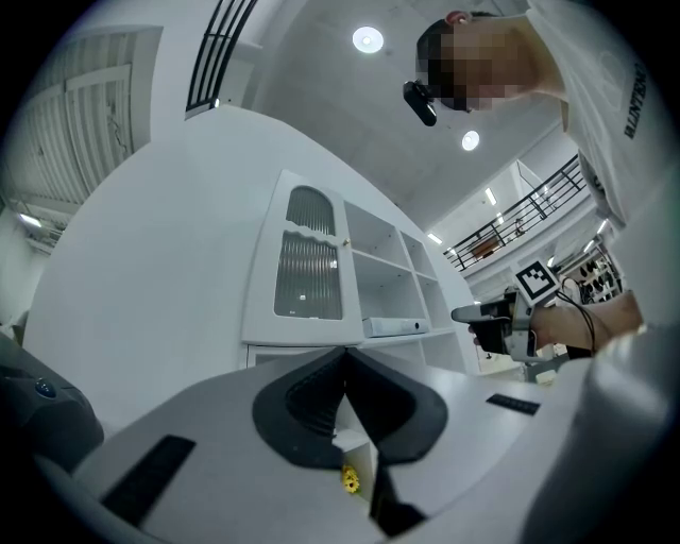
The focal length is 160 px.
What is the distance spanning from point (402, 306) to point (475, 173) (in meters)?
5.913

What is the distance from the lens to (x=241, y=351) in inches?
10.62

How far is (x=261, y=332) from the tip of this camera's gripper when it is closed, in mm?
257

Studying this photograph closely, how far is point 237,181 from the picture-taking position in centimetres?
75.9

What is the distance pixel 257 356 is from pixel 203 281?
1.317ft

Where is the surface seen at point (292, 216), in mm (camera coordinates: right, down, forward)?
(-160, -178, 496)

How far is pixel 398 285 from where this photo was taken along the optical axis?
82.3 centimetres

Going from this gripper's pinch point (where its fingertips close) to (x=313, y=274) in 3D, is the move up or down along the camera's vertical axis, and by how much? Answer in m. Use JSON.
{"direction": "up", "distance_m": 0.043}

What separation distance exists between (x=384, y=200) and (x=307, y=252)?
5.529ft

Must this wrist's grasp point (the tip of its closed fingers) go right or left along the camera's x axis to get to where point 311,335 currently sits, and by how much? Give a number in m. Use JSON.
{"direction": "left", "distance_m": 0.076}

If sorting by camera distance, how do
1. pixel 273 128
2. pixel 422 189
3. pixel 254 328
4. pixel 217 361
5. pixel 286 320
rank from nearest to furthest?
pixel 254 328, pixel 286 320, pixel 217 361, pixel 273 128, pixel 422 189

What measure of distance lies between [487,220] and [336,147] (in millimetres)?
6971

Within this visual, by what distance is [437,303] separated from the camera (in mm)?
875

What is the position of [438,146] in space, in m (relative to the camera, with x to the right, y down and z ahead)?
(2.888, -3.759, 3.688)

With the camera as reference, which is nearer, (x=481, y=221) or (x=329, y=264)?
(x=329, y=264)

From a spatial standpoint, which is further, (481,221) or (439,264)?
(481,221)

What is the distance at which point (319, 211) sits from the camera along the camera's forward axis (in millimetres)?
577

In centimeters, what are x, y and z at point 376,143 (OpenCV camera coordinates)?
(100.3, -369.3, 391.3)

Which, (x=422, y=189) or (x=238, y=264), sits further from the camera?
(x=422, y=189)

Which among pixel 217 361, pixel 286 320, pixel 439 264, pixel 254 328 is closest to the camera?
pixel 254 328

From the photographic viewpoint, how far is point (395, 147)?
3.945 meters

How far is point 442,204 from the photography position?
4867 millimetres

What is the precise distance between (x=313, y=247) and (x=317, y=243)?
0.020m

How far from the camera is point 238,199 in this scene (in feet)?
2.336

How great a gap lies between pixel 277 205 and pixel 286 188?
110mm

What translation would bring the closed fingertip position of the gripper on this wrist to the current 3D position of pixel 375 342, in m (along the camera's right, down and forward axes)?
(0.091, 0.158, 0.337)

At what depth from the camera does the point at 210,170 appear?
682 millimetres
